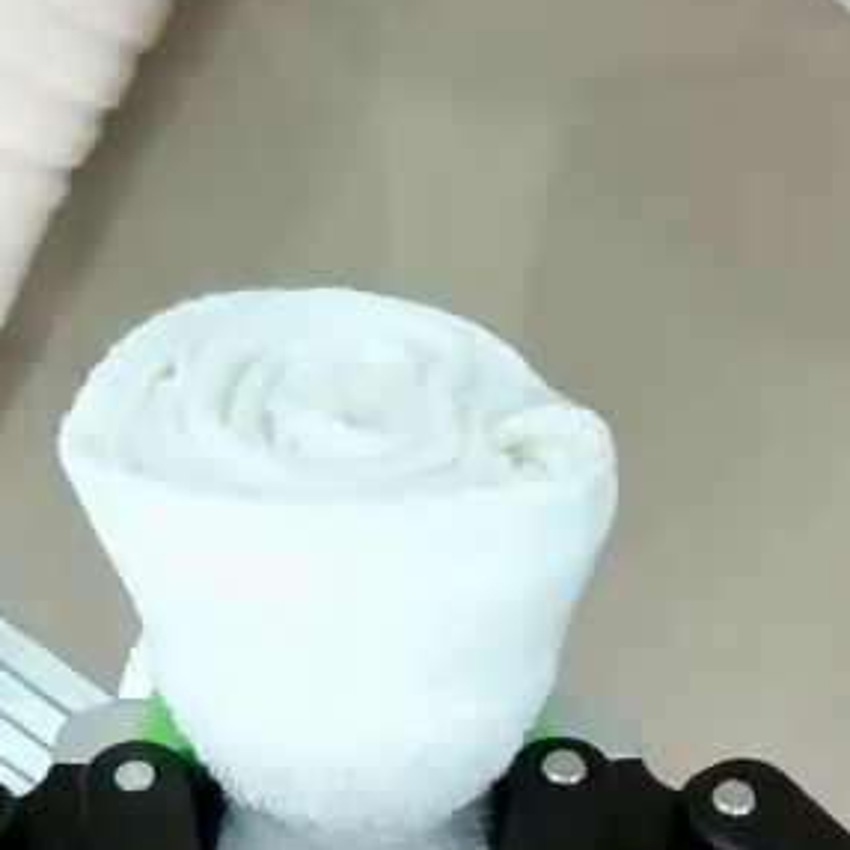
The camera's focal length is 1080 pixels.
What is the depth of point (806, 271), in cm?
28.3
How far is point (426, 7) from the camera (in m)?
0.282
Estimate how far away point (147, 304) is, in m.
0.318
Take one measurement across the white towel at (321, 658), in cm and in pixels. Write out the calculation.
Real size ≈ 4.5 cm
Edge pixels: (170, 704), (585, 578)
Size in pixels = √((585 - 170)² + (704 - 578)²) = 434 px
